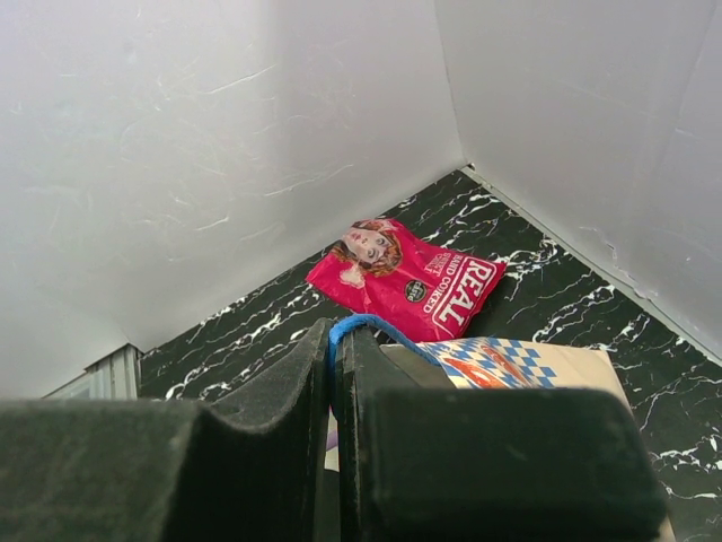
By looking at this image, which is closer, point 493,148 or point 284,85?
point 284,85

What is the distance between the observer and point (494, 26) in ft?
1.947

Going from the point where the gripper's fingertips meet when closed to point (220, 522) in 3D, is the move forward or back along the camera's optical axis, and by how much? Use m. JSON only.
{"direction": "back", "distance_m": 0.104}

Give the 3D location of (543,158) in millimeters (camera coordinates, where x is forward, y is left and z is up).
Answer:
(650, -267, 171)

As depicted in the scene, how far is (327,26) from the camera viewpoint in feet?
2.073

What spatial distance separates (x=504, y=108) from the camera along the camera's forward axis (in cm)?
67.2

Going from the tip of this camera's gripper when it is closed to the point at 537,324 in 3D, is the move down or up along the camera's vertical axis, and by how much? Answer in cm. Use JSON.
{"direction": "down", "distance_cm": 5.1}

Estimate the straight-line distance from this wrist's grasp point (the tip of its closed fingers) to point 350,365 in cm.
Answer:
4.6

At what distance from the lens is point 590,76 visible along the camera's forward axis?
0.496 metres

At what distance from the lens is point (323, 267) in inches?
25.11

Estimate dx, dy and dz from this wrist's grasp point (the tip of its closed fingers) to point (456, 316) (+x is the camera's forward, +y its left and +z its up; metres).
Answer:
(0.446, -0.135, -0.039)

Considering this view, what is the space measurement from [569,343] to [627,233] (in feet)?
0.527

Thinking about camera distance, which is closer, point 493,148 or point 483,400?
point 483,400

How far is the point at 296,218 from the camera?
0.808m

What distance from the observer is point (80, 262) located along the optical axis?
2.283 feet

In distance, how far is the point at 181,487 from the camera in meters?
0.036

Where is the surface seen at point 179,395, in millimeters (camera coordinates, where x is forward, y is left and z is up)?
(722, 297, -197)

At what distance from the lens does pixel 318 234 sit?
84.9 cm

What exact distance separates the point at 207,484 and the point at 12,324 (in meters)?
0.871

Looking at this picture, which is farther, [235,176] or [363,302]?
[235,176]

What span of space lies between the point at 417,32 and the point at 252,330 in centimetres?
55.4

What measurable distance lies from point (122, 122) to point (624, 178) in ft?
2.139

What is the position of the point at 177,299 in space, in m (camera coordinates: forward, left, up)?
(0.811, 0.338, -0.045)

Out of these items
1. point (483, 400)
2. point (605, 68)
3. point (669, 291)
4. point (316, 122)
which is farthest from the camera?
point (316, 122)

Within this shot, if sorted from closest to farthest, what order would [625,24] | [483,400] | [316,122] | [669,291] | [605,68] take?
[483,400]
[625,24]
[605,68]
[669,291]
[316,122]

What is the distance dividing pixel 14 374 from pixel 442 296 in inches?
29.61

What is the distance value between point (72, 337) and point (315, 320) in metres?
0.434
